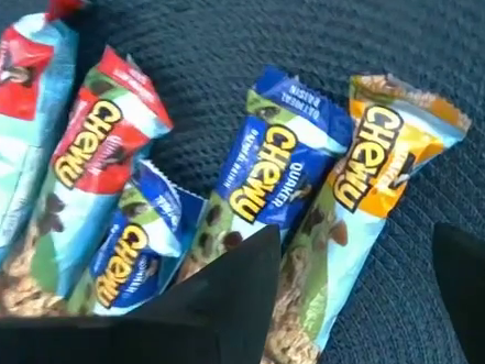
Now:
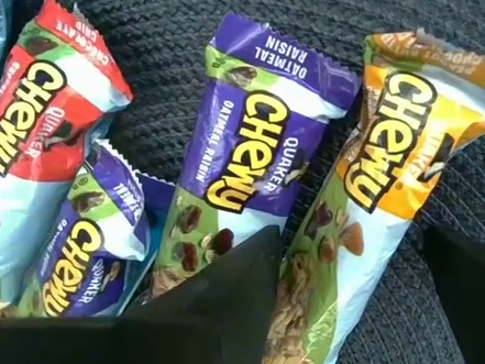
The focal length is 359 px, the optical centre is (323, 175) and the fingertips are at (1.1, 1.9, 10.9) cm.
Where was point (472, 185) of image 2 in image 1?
[443, 194]
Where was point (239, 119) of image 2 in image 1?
[260, 145]
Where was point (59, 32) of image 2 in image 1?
[116, 77]
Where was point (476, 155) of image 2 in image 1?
[446, 169]
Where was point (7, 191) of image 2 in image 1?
[72, 202]
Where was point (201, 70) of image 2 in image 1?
[225, 104]
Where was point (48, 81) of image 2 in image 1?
[108, 115]
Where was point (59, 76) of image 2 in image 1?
[117, 111]
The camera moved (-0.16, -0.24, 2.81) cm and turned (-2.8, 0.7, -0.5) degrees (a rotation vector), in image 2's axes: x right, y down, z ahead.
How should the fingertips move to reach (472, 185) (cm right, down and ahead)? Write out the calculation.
In image 1: (443, 194)
Lens distortion: small
Corrected for the turn = (443, 194) rotated by (2.8, -0.7, 0.5) degrees = (438, 177)
Disparity in x = 438 − 472 = -34 px
Pixels from centre = 438 − 323 = 115 px
Depth = (focal length × move right − pixels from centre × move ahead) ÷ disparity = (359 × (-0.16) − 115 × 2.81) ÷ (-34) = (-57.44 − 323.15) ÷ (-34) = -380.59 ÷ (-34) = 11.2 cm
Right of the camera = (x − centre x) × depth ÷ focal length = (472 − 323) × 11.2 ÷ 359 = 4.6 cm
Down from the camera = (y − centre y) × depth ÷ focal length = (185 − 175) × 11.2 ÷ 359 = 0.3 cm
Offset = (right, down, depth) − fingertips = (4.6, 0.3, 11.2) − (1.1, 1.9, 10.9) = (3.5, -1.6, 0.3) cm
Between the fingers? maybe
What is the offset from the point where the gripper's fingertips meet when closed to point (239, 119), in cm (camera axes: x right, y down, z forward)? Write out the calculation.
In image 1: (260, 145)
Lens distortion: small, but there's too little parallax to triangulate reliably
Depth ≈ 9.7 cm
Right of the camera = (x − centre x) × depth ÷ focal length = (239 − 323) × 9.7 ÷ 359 = -2.3 cm
Down from the camera = (y − centre y) × depth ÷ focal length = (119 − 175) × 9.7 ÷ 359 = -1.5 cm
Offset = (right, down, depth) − fingertips = (-2.3, -1.5, 9.7) − (1.1, 1.9, 10.9) = (-3.4, -3.4, -1.2) cm
Between the fingers? no
